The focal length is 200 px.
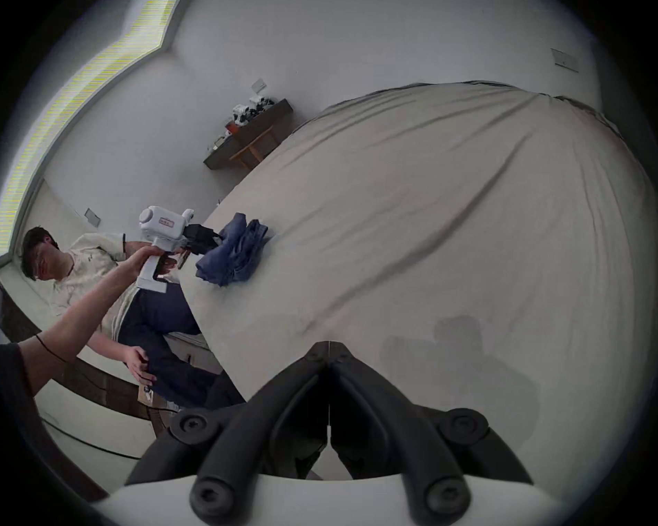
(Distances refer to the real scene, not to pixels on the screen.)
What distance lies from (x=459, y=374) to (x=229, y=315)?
0.40 m

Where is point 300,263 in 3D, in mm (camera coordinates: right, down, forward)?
(-51, 0, 348)

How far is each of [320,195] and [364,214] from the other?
6.12 inches

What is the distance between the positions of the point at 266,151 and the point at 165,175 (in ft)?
3.91

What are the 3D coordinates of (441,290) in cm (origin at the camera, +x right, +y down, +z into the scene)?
(13.2, 3.2, 20.6)

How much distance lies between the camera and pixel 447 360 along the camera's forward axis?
0.532ft

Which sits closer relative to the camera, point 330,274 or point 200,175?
point 330,274

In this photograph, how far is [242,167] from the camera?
198.9 cm

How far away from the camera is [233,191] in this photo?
0.93m

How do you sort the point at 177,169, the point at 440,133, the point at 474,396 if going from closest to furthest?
the point at 474,396
the point at 440,133
the point at 177,169

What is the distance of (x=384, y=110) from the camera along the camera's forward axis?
0.64 metres

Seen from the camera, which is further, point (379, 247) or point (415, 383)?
point (379, 247)

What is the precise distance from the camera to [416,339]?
191 millimetres

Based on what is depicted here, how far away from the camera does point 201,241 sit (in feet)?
1.36

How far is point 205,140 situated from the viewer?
1.61 meters

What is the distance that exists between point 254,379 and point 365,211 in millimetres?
334

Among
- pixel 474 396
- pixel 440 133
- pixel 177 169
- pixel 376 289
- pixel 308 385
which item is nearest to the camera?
pixel 308 385

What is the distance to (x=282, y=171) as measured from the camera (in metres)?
0.70

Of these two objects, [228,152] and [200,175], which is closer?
[228,152]

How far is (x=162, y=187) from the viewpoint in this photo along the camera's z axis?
1.46 metres

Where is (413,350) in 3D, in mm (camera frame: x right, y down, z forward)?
(91, 95, 186)

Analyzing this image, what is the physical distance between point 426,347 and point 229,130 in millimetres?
1642

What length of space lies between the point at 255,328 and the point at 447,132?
626mm
